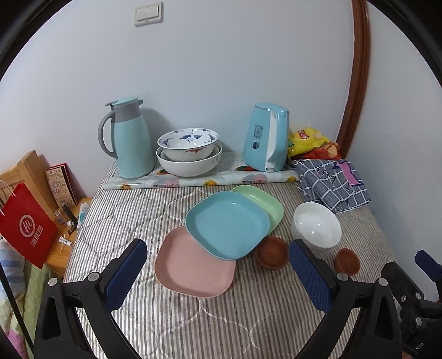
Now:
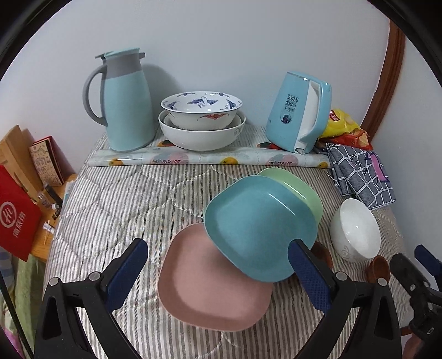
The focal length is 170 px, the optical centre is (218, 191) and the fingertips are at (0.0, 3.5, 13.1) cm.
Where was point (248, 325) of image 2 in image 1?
[219, 293]
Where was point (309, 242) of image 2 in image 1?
[262, 235]
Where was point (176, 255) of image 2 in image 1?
[168, 249]
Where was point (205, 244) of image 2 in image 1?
[190, 240]
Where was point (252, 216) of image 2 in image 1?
[222, 219]
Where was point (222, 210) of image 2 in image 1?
[199, 216]
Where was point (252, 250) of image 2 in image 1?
[222, 243]
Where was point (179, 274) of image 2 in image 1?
[170, 261]
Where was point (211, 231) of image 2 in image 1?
[192, 231]
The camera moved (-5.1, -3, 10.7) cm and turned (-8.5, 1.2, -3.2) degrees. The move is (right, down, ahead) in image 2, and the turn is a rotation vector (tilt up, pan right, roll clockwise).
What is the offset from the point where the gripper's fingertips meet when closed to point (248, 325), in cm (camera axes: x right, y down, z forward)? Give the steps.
Match in image 1: (219, 293)
Lens distortion: too large to triangulate
Estimated depth ~ 15.5 cm
Right of the camera ~ 3.6 cm
Down from the camera ~ 16.1 cm
Offset = (right, down, depth) - fingertips = (3.6, 16.1, 15.5) - (0.0, 3.5, 13.1) = (3.6, 12.6, 2.4) cm
Between the fingers? no
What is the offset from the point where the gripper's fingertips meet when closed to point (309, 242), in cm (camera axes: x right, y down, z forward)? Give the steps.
Match in image 1: (262, 235)
Lens distortion: too large to triangulate
Estimated depth ~ 19.6 cm
Right of the camera ~ 12.2 cm
Down from the camera ~ 6.7 cm
Offset = (right, down, depth) - fingertips = (12.2, 6.7, 19.6) - (0.0, 3.5, 13.1) = (12.2, 3.2, 6.5) cm
Between the fingers? no
